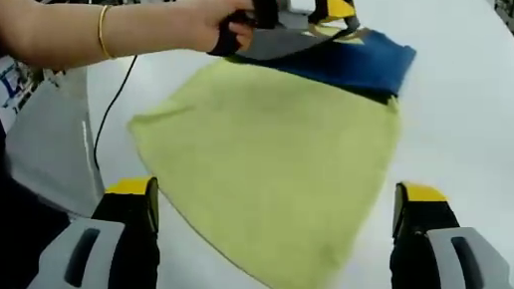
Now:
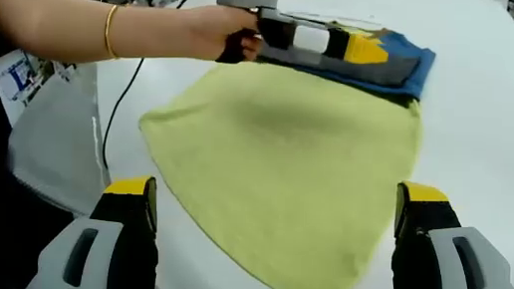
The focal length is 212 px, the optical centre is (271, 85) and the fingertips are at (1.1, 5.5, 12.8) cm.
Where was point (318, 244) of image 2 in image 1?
[300, 238]
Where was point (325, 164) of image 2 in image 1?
[306, 161]
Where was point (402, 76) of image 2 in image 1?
[382, 73]
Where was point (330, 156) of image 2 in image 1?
[311, 153]
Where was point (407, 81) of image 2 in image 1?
[387, 78]
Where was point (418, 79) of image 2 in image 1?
[398, 75]
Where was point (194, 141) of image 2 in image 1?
[182, 141]
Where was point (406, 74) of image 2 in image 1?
[386, 71]
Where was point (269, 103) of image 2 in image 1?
[253, 102]
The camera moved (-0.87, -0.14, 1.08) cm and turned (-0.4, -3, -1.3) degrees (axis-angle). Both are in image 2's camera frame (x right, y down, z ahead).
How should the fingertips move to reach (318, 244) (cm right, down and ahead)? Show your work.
Match in image 1: (300, 238)
Lens distortion: too large to triangulate
Estimated depth ≈ 12.9 cm
Right of the camera ≈ 3.7 cm
Down from the camera ≈ 12.6 cm
From the fingertips = (right, down, depth) - fingertips = (3.7, 12.6, 12.9) - (1.1, 5.5, 12.8) = (2.6, 7.1, 0.1) cm
Would the fingertips close on that exact spot? no
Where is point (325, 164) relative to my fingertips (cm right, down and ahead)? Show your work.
Match in image 1: (306, 161)
Lens distortion: too large to triangulate
Estimated depth ≈ 19.0 cm
Right of the camera ≈ 5.2 cm
Down from the camera ≈ 7.7 cm
From the fingertips = (right, down, depth) - fingertips = (5.2, 7.7, 19.0) - (1.1, 5.5, 12.8) = (4.1, 2.2, 6.2) cm
Would the fingertips close on that exact spot? no
